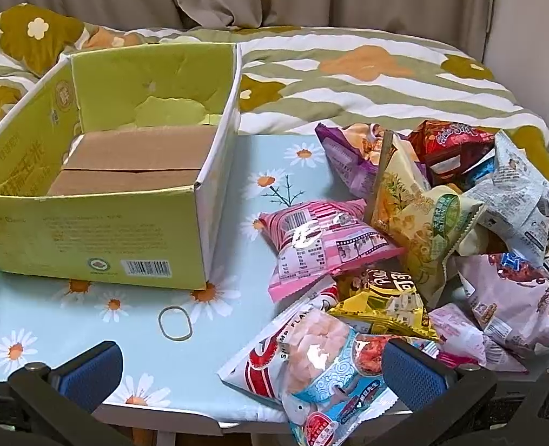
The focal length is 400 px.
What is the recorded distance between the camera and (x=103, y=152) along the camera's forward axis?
50.9 centimetres

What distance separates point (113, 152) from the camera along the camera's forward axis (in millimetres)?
510

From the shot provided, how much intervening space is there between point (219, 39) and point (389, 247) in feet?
3.74

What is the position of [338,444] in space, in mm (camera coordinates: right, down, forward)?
(39, 129, 209)

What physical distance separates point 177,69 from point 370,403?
473mm

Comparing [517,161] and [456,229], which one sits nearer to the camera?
[456,229]

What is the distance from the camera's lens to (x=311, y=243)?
0.33m

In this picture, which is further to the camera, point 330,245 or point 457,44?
point 457,44

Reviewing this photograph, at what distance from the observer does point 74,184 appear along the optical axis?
0.46 meters

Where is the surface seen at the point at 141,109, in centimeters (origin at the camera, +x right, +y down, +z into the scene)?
(-18.7, -16.5, 54.1)

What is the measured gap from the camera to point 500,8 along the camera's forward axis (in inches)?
46.16

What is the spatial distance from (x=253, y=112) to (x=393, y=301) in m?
0.73

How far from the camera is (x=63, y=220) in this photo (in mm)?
292

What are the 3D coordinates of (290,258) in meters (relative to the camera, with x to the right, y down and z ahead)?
(0.013, 0.028, 0.324)

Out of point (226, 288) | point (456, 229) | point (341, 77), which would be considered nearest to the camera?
point (456, 229)

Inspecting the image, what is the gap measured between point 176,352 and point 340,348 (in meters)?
0.15

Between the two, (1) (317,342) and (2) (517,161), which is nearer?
(1) (317,342)

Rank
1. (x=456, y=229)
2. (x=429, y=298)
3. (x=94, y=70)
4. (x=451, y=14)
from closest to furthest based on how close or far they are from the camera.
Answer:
1. (x=456, y=229)
2. (x=429, y=298)
3. (x=94, y=70)
4. (x=451, y=14)

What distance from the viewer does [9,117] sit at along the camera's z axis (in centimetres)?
36.8

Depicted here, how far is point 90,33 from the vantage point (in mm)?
1162

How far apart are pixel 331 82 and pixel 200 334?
86.3 cm

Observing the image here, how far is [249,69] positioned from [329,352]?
1.03 metres

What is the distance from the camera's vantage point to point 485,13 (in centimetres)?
126.6
